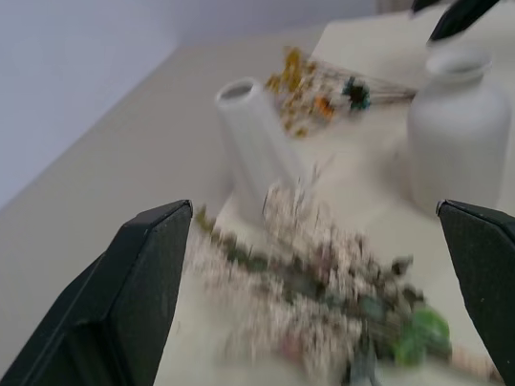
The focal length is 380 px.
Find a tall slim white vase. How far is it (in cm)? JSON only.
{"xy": [264, 160], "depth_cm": 35.0}
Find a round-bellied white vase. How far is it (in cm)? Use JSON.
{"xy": [460, 116], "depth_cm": 27.1}
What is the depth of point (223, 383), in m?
0.282
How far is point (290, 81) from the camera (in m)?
0.510
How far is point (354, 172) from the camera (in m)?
0.415
